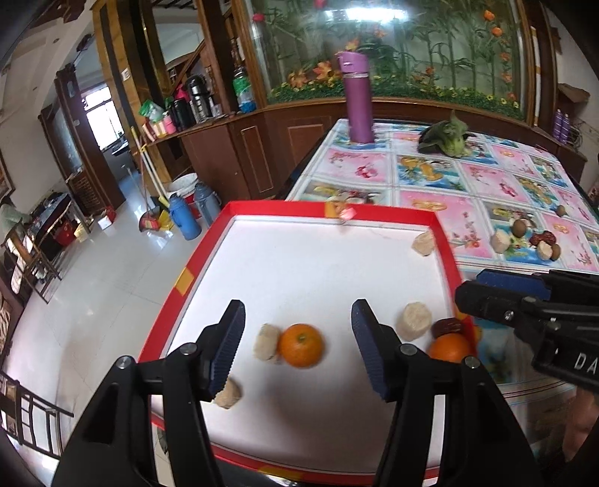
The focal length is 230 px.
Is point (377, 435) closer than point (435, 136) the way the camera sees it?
Yes

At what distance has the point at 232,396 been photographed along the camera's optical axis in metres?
0.139

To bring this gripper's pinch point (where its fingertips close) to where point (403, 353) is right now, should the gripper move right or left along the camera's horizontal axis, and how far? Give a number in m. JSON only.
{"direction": "right", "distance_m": 0.038}

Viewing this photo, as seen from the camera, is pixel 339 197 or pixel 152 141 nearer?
pixel 339 197

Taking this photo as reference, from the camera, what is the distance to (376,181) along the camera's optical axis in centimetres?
35.5

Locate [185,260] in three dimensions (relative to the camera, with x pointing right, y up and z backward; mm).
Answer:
(-773, -96, -1464)

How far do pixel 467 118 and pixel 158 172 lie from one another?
92.28 inches

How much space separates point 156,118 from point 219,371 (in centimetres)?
189.2

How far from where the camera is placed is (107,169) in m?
2.358

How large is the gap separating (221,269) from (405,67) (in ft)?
4.704

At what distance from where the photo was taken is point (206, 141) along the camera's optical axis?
1.331 m

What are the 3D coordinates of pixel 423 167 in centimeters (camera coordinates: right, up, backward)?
(24.1, 15.0, -37.1)

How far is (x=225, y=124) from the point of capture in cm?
121.1

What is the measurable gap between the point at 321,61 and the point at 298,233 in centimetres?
128.1

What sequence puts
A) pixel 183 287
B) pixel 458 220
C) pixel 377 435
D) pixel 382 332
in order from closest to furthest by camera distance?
pixel 382 332 < pixel 377 435 < pixel 183 287 < pixel 458 220

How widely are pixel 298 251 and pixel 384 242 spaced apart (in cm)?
9.7

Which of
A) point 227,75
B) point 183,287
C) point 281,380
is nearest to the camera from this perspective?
point 281,380

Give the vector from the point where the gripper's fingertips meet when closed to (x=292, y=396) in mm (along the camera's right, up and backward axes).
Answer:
(-3, -75, -13)

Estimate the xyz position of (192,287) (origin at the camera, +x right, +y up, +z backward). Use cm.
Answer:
(-10.9, -4.3, -22.0)

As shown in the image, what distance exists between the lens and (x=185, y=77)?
1349 mm

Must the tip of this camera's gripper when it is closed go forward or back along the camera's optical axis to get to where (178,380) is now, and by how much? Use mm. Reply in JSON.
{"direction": "back", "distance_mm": 74}

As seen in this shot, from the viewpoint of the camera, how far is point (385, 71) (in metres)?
0.976

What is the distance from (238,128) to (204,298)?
1.342 metres

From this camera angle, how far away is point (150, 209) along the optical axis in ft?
6.321

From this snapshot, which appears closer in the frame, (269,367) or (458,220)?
(269,367)

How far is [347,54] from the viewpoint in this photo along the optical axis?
351 millimetres

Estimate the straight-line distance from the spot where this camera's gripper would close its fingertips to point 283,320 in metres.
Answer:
0.069
